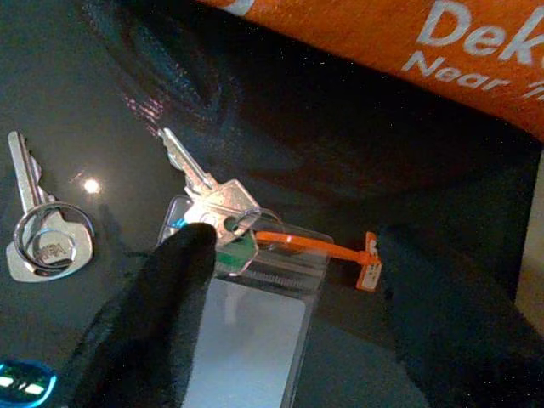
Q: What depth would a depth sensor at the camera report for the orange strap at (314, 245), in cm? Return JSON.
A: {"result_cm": 12.9}
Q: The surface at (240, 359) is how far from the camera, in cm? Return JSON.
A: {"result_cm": 12.2}
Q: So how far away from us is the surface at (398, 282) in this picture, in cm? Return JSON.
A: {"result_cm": 8.6}
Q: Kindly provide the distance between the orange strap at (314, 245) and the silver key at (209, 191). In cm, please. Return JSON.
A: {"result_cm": 4.4}
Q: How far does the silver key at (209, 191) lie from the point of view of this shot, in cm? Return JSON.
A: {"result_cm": 12.8}
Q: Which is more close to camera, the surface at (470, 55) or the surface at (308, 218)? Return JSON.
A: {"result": "surface at (470, 55)"}
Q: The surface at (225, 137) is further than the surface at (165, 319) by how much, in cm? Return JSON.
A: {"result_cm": 7.8}
